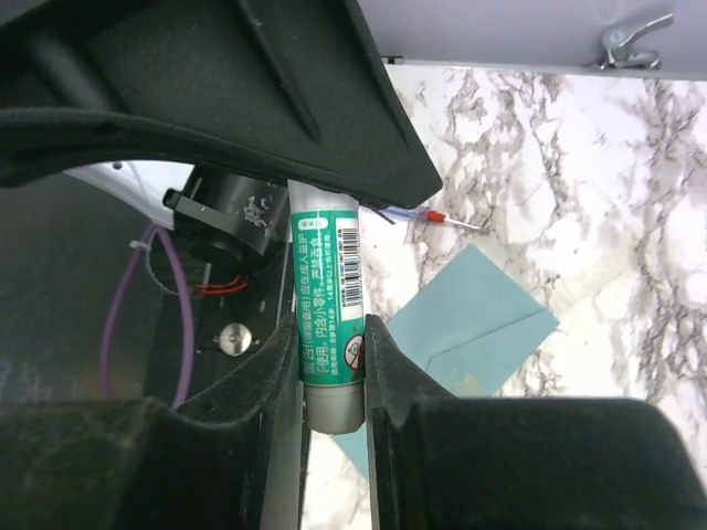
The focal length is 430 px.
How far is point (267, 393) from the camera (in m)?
0.083
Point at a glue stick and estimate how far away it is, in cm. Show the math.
Position in the image: (325, 218)
Edges: (322, 191), (338, 433)
Span in the image = sqrt((338 - 322)^2 + (433 - 191)^2) = 243 px
Real span ≈ 6.5 cm
Distance = focal length * real span / span in the image = 430 * 6.5 / 243 = 11.5 cm
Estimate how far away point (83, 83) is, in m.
0.084
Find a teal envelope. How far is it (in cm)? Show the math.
Position in the image: (470, 328)
Edges: (425, 287), (516, 368)
Span in the image = sqrt((516 - 425)^2 + (368 - 287)^2) = 122 px
Real span ≈ 11.0 cm
Distance = focal length * real span / span in the image = 430 * 11.0 / 122 = 38.8 cm
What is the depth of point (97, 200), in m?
0.452
